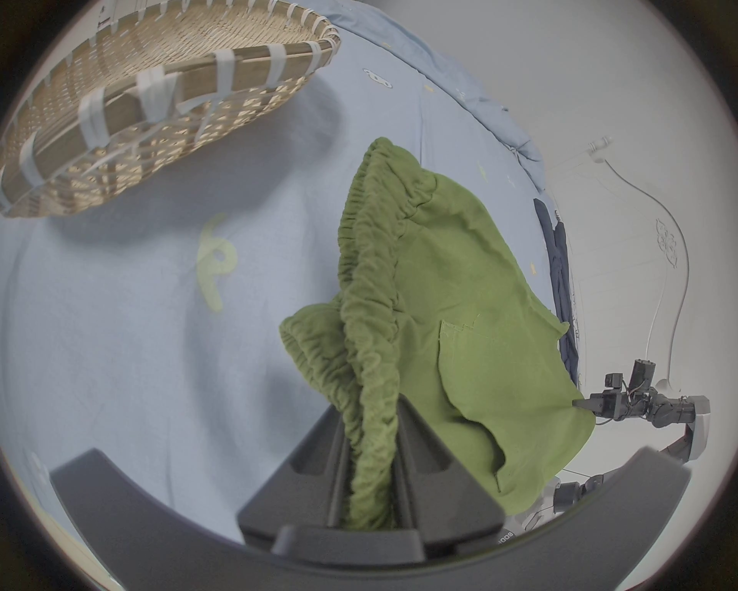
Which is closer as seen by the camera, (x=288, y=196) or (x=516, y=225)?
(x=288, y=196)

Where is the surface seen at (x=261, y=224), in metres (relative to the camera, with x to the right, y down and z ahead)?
(-0.062, -0.041, 0.102)

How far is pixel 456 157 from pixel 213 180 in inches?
12.21

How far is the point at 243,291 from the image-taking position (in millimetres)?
93

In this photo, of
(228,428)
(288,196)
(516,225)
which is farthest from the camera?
(516,225)

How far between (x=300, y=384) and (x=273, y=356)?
0.021 m

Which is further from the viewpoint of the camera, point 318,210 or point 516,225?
point 516,225

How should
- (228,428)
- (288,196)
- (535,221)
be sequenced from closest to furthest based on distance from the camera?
(228,428) < (288,196) < (535,221)

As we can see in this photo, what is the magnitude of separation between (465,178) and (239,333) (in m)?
0.319

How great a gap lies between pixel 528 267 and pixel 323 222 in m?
0.396

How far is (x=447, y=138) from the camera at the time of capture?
25.4cm

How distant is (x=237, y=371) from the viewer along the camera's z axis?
3.31 inches

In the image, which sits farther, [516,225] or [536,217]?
[536,217]

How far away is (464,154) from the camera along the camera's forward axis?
10.77 inches

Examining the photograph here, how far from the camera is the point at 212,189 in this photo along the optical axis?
3.49 inches

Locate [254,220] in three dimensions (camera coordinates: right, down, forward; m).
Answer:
(-0.066, -0.043, 0.100)

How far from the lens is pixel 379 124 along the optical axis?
0.569ft

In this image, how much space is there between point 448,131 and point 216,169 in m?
0.352

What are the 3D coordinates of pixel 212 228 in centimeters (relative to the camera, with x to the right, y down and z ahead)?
(-8.5, -3.6, 8.8)

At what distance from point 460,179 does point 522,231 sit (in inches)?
9.00

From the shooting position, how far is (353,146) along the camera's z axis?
0.485 ft

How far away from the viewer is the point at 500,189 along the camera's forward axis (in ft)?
1.085

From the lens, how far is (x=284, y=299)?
103 millimetres
